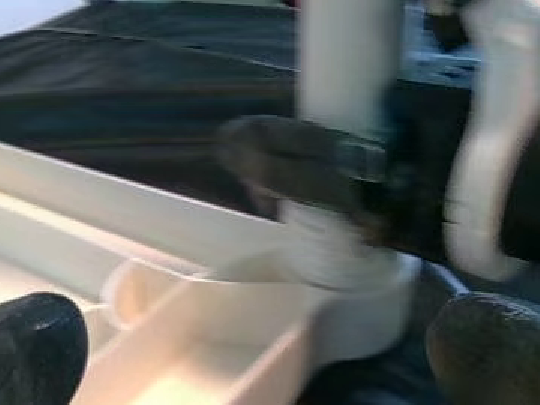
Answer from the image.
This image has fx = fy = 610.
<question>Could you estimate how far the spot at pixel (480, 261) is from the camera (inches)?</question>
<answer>7.0 inches</answer>
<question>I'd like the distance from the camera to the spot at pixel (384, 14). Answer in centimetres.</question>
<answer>18.5 centimetres</answer>
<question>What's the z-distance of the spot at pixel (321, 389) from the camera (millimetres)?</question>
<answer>222 millimetres</answer>
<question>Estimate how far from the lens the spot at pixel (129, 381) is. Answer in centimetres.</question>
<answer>20.1 centimetres</answer>
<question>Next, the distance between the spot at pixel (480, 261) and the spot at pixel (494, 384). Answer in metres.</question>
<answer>0.096 metres</answer>
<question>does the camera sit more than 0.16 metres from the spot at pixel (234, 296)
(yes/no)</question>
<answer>Yes</answer>
